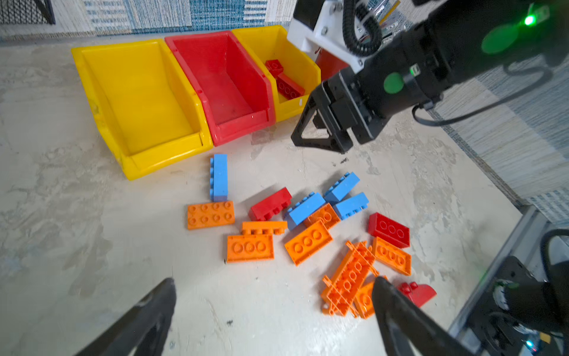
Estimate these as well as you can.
The span of the yellow bin at <145, 104> along its longest direction is 18.2 centimeters.
The image puts the blue brick at <352, 205> at a depth of 32.5 centimeters.
Seen from the camera, of the yellow bin at <145, 104> and the red container at <230, 83> the further one is the red container.
